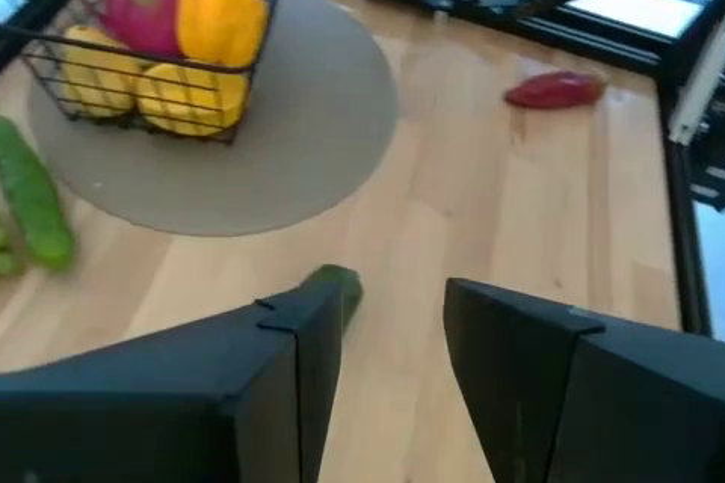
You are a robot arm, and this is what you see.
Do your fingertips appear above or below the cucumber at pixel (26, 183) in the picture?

below

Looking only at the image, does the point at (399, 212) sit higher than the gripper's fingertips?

yes

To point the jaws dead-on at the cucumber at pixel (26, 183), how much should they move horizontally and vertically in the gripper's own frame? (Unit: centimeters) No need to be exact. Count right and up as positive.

[-27, -5]

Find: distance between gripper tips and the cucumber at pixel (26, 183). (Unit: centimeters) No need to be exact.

40

